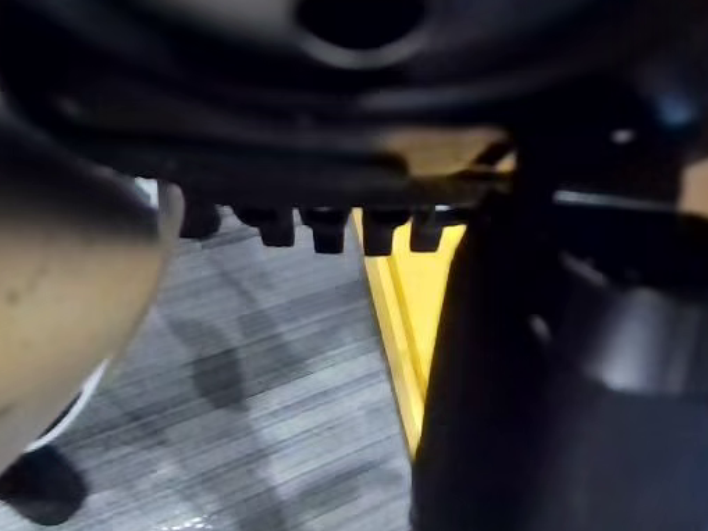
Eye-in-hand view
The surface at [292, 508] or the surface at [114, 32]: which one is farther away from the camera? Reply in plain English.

The surface at [292, 508] is deeper.

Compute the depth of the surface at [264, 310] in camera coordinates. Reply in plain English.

Maybe 636 millimeters.

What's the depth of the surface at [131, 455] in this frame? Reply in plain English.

The depth is 579 millimeters.

